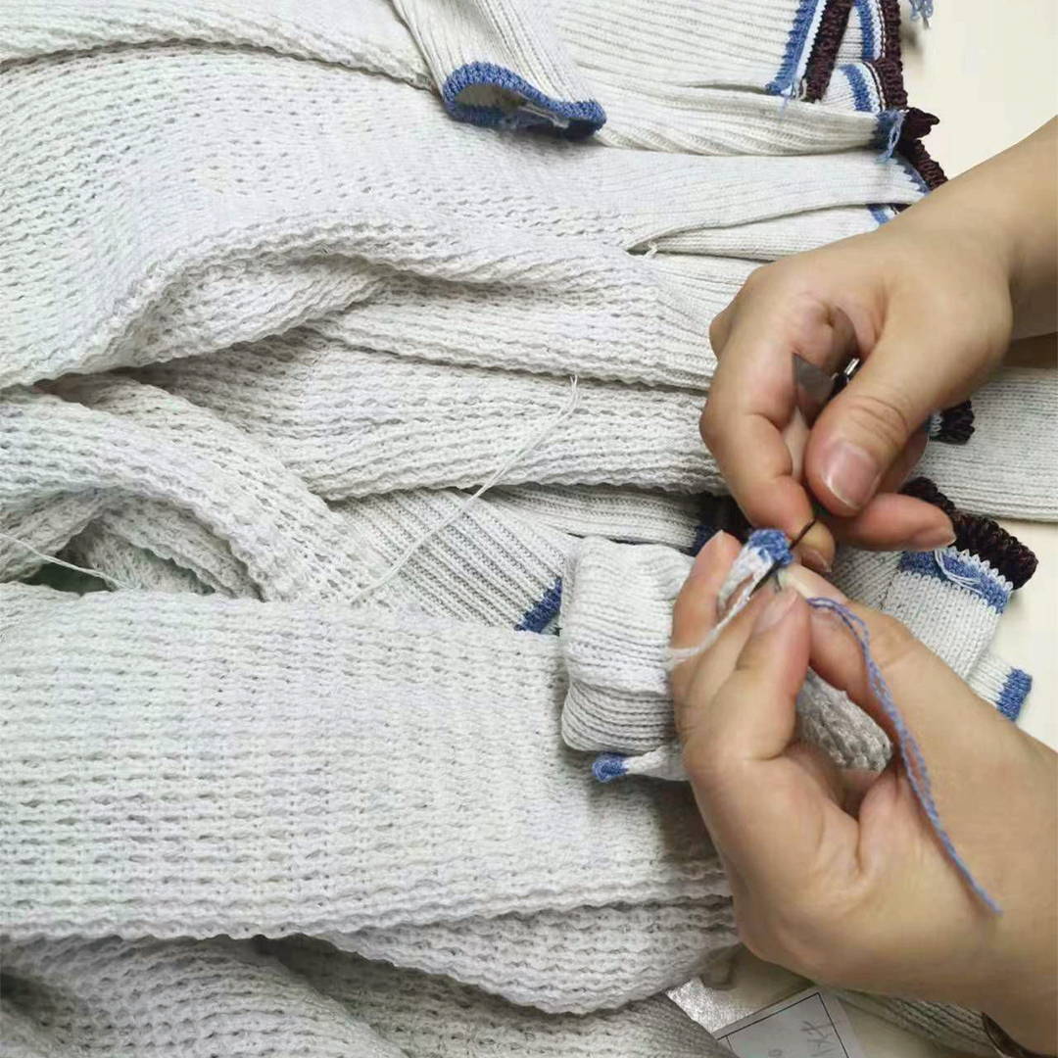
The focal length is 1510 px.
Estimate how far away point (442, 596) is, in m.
0.471
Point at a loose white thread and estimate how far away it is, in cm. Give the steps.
Pixel: (478, 493)
Opposite edges: (354, 603), (578, 396)
Size in the image = √((578 − 354)² + (603 − 396)²) = 305 px
Physical size ≈ 9.3 cm
Distance from the camera = focal length × physical size ÷ size in the image = 1510 × 9.3 ÷ 305 = 46.0 cm
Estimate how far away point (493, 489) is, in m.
0.476
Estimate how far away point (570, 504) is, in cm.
48.0
